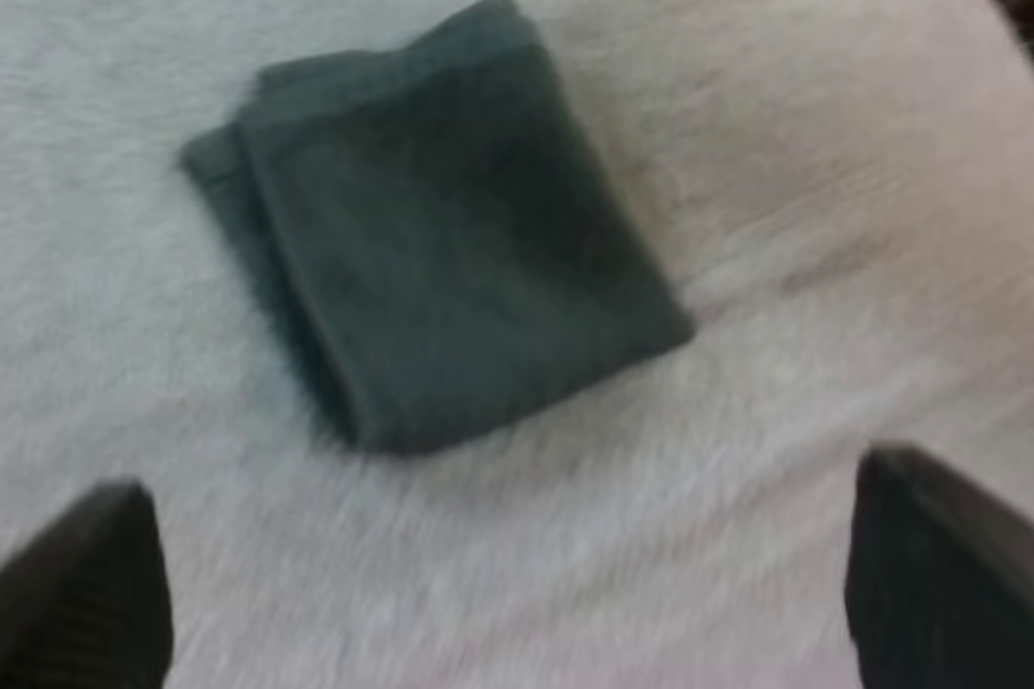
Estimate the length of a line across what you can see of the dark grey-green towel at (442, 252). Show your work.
Actual size ≈ 15.4 cm
Opposite edges: (338, 54), (528, 414)
Size in the image = √((528 − 338)² + (414 − 54)²) = 407 px
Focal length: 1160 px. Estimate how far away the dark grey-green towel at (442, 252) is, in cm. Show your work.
Depth = focal length × actual size ÷ size in the image = 1160 × 15.4 ÷ 407 = 43.9 cm
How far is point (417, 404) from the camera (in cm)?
39.5
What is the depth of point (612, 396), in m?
0.438
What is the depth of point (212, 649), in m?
0.336
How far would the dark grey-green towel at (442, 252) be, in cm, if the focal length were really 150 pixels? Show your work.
Depth = focal length × actual size ÷ size in the image = 150 × 15.4 ÷ 407 = 5.7 cm
